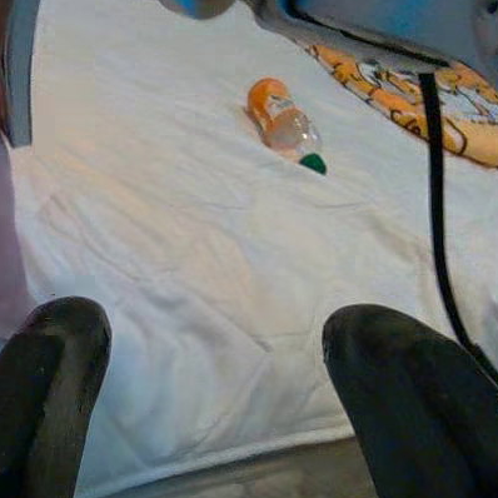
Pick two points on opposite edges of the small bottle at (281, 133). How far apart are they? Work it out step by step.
Physical size ≈ 6.2 cm
Edge pixels: (267, 144), (306, 116)
Size in the image = sqrt((306 - 267)^2 + (144 - 116)^2) = 48 px
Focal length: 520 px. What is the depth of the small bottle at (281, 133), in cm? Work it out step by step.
Depth = focal length * physical size / size in the image = 520 * 6.2 / 48 = 67.2 cm
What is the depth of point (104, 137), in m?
0.515
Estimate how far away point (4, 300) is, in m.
0.271
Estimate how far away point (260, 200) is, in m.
0.526
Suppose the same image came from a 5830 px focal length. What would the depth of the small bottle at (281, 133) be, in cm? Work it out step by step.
Depth = focal length * physical size / size in the image = 5830 * 6.2 / 48 = 753.0 cm
